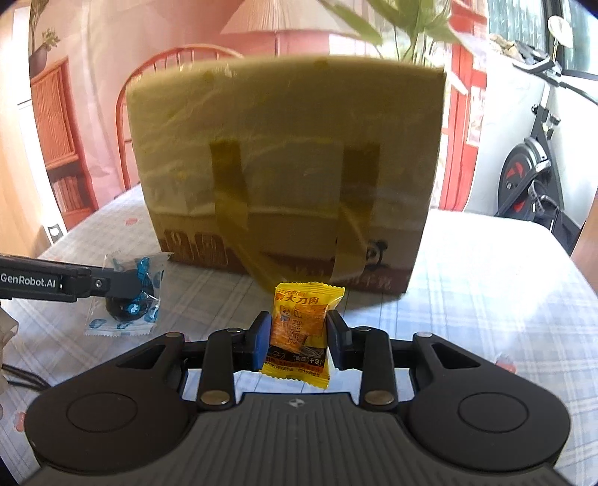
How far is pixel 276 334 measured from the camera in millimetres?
134

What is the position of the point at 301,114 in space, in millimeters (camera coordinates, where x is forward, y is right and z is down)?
(190, 4, -101)

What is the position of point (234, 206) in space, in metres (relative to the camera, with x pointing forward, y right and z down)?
(0.241, -0.055, -0.040)

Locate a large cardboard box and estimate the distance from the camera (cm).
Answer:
(288, 168), 21.8 cm

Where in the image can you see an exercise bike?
(531,165)

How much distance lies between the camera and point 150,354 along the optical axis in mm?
75

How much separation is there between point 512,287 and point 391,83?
0.897 ft

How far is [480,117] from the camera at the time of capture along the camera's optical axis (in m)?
0.507

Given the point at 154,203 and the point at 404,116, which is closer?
the point at 404,116

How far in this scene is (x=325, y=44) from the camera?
1.475ft

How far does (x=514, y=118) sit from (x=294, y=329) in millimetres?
1682

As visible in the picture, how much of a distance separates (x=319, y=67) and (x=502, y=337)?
288mm

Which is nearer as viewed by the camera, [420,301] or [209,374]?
[209,374]

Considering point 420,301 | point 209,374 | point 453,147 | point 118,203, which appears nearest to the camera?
point 209,374

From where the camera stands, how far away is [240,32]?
43.2 centimetres

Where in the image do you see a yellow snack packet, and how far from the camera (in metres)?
(301, 331), 0.132 metres

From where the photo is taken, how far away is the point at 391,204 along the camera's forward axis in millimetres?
217

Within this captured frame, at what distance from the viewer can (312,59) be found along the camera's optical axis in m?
0.165

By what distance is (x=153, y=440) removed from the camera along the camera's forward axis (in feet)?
0.129

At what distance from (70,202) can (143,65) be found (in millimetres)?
470
